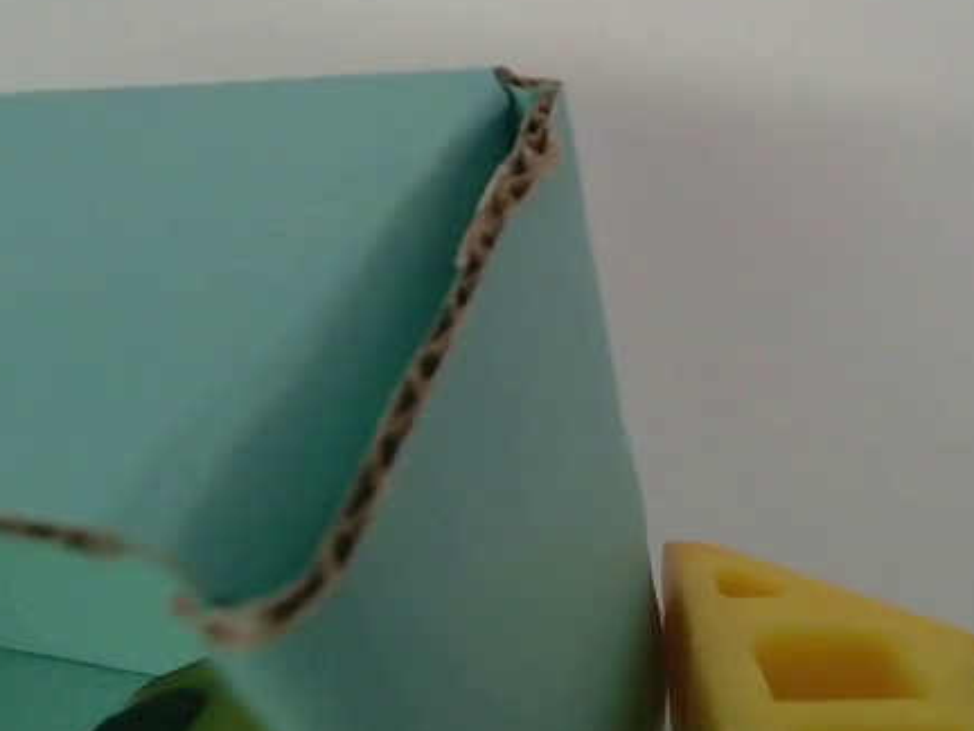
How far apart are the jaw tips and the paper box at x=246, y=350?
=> The gap between the jaw tips and the paper box at x=246, y=350 is about 0.050 m.
